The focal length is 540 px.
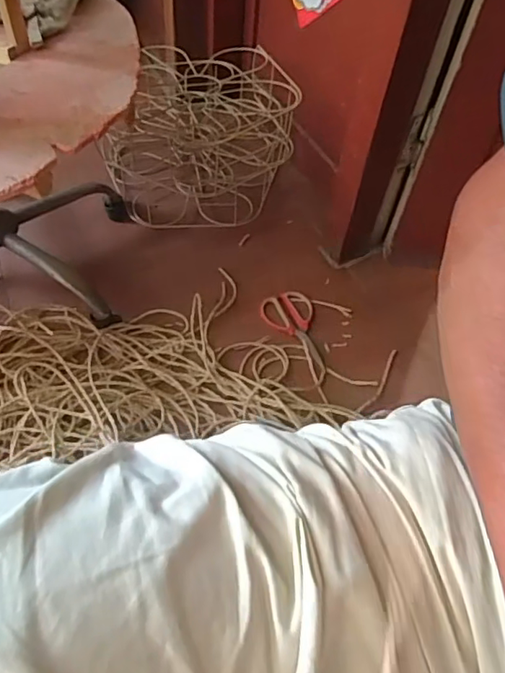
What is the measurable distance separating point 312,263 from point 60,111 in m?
0.560

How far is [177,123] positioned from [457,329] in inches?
37.07

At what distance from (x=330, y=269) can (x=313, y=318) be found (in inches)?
4.96

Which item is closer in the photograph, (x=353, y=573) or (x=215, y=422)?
(x=353, y=573)

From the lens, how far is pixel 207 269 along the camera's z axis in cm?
100.4

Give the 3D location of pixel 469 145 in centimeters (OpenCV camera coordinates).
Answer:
(32.9, -29.5, 83.6)

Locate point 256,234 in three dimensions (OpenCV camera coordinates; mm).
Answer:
(6, -202, 1052)

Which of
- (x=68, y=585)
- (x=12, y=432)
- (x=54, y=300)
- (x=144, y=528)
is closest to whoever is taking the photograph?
(x=68, y=585)

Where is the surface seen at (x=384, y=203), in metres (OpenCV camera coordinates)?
(0.232, -0.238, 0.965)

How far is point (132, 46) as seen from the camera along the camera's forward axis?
2.250 feet

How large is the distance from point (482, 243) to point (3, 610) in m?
0.266

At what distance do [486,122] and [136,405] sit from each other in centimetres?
66.8

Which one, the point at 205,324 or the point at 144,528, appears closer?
the point at 144,528

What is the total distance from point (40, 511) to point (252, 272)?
2.592 ft

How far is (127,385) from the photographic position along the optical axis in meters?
0.804

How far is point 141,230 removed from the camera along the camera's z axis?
40.45 inches

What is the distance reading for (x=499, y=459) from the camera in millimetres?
251

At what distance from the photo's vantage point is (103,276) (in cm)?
94.8

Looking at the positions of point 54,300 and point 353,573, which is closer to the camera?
point 353,573

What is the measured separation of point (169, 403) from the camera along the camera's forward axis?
826mm

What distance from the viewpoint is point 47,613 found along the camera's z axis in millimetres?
218

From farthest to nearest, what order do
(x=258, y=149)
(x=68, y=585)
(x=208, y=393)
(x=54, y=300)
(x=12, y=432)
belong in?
(x=258, y=149), (x=54, y=300), (x=208, y=393), (x=12, y=432), (x=68, y=585)

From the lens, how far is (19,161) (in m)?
0.542
